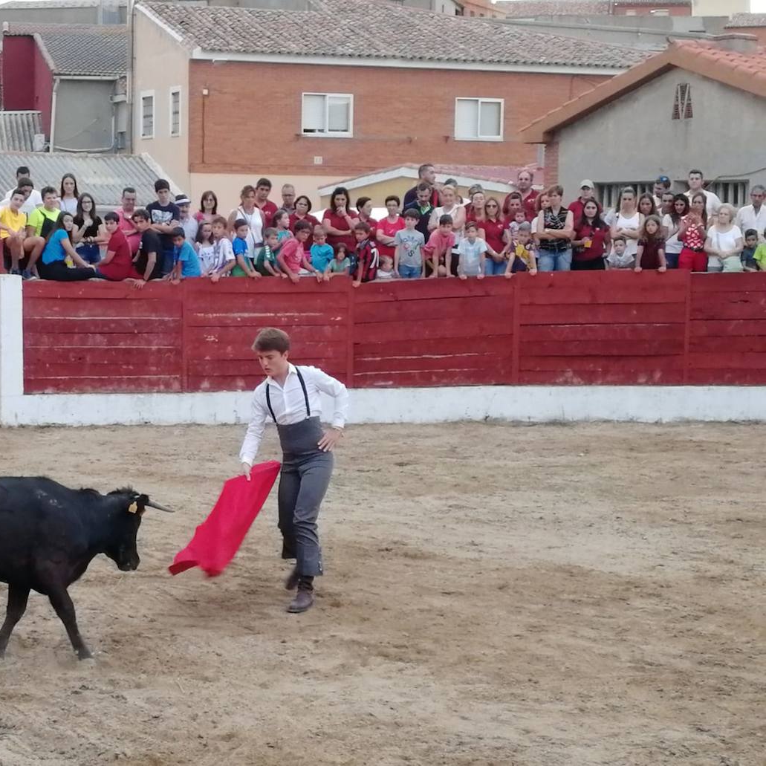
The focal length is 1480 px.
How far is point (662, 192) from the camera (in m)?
14.711
